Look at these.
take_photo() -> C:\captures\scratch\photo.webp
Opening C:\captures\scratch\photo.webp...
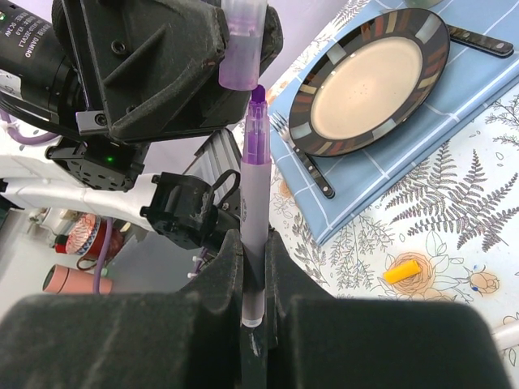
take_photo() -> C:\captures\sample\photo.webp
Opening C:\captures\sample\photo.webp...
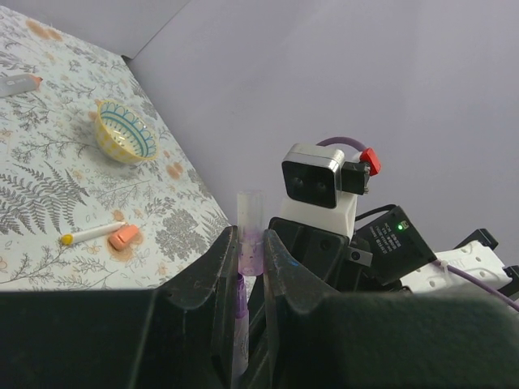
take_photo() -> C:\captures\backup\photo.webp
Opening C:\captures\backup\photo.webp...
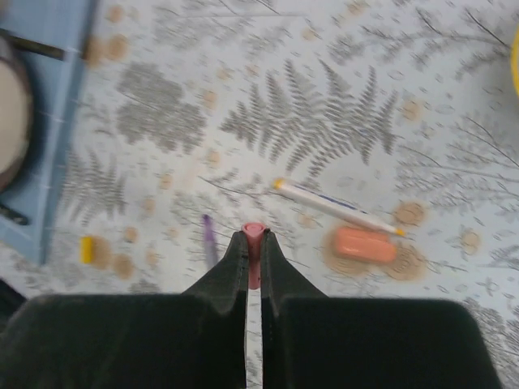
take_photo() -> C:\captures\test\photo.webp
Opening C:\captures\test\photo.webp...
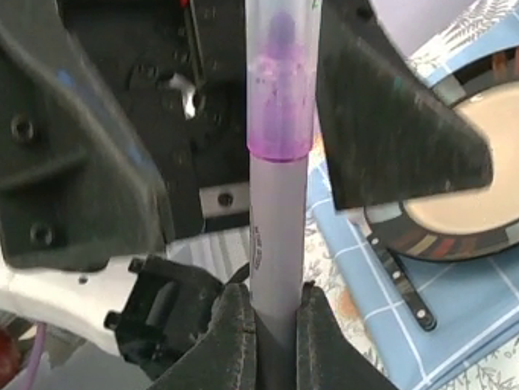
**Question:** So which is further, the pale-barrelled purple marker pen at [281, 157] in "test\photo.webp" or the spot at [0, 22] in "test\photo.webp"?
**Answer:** It would be the spot at [0, 22] in "test\photo.webp".

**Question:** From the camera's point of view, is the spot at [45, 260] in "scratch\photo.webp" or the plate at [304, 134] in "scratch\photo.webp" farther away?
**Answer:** I think the spot at [45, 260] in "scratch\photo.webp".

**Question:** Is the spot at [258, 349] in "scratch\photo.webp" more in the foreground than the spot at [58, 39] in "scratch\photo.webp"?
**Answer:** No

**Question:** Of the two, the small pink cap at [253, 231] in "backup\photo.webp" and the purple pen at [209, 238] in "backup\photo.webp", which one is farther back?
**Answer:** The purple pen is deeper.

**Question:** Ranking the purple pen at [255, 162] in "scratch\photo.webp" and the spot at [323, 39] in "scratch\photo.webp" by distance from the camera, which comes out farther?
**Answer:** My answer is the spot at [323, 39] in "scratch\photo.webp".

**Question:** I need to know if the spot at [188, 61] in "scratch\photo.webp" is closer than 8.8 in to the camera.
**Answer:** Yes

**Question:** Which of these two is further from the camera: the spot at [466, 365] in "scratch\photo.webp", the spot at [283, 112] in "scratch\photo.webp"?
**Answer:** The spot at [283, 112] in "scratch\photo.webp", it's more distant.

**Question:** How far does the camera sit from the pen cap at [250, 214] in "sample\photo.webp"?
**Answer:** Looks like 5.5 in.

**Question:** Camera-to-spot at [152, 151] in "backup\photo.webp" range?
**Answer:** The spot at [152, 151] in "backup\photo.webp" sits about 13.5 in away.

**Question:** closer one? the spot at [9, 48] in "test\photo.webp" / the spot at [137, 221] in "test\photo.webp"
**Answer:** The spot at [137, 221] in "test\photo.webp", by the look of it.

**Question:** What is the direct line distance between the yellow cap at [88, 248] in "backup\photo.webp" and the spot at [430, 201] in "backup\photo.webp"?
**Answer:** About 14.4 in apart.

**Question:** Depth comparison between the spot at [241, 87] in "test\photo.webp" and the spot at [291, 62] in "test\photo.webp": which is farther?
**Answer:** The spot at [241, 87] in "test\photo.webp" is the farther one.

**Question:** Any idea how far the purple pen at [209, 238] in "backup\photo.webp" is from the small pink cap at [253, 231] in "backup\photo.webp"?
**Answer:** Roughly 7.1 in in a straight line.

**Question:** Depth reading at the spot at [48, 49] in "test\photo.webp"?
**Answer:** 5.7 in.

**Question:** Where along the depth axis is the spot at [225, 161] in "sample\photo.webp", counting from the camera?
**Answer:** It's about 32.5 in away.

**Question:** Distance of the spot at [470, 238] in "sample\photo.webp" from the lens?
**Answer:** 17.6 in or so.

